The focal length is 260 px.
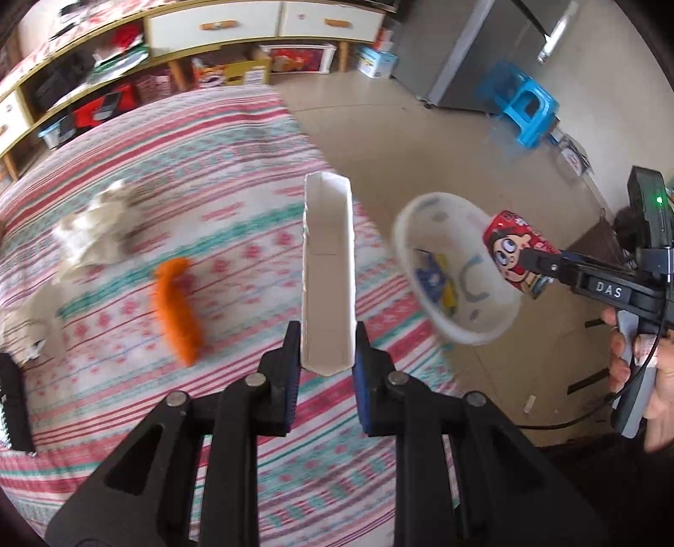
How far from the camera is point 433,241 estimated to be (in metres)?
0.382

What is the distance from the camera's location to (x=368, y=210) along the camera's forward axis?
2.197 ft

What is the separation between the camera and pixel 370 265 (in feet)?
0.740

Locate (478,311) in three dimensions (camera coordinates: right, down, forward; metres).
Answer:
(0.205, 0.056, 0.336)

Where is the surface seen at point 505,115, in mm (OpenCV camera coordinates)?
(1277, -1154, 1376)

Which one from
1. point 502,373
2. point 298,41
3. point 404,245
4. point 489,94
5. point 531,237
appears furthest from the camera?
point 489,94

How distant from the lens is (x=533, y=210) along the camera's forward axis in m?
0.958

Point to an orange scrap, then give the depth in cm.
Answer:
(178, 307), 14.8 cm

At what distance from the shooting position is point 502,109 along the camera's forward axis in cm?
128.2

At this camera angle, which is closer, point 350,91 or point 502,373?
point 502,373

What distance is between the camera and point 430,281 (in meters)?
0.318

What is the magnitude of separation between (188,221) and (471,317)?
1.230 feet

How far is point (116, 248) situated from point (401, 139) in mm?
949

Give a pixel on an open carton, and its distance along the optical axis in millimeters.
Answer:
(327, 269), 111 millimeters

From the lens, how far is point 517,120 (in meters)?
1.256

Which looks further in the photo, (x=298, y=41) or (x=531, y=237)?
(x=298, y=41)

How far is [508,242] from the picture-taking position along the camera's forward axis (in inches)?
7.82

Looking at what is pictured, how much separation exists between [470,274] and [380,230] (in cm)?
32.0

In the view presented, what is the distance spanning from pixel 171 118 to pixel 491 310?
1.607 feet
